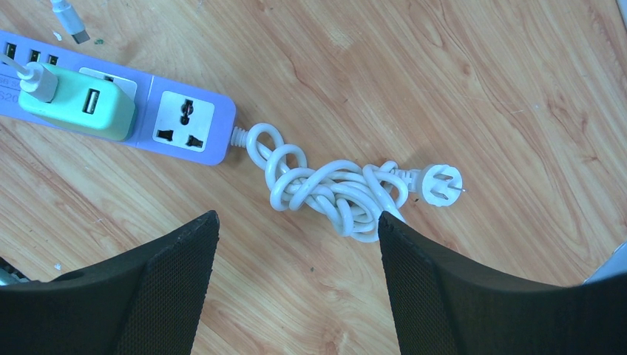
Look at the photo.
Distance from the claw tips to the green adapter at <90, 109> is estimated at 4.6 inches.
